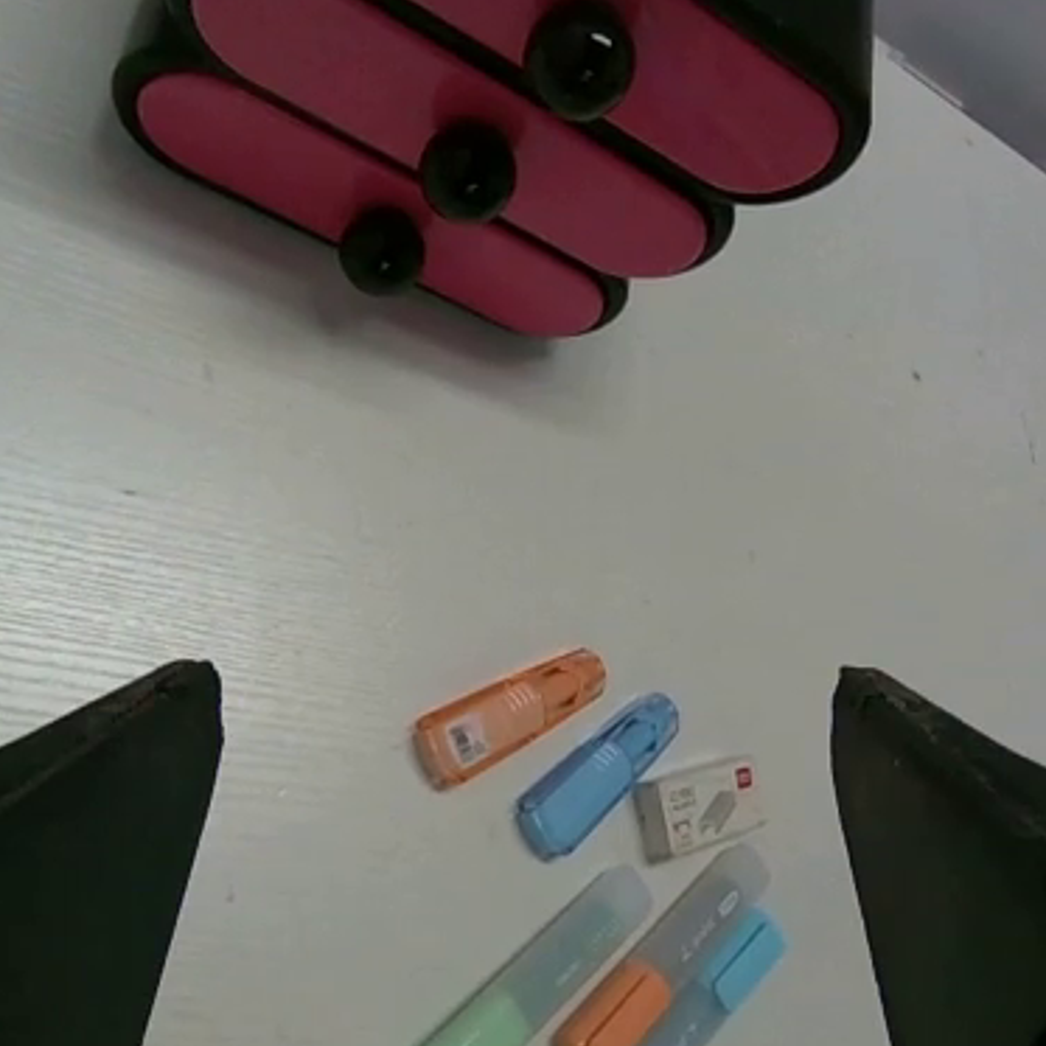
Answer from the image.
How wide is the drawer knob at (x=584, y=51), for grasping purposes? ~2.9 cm
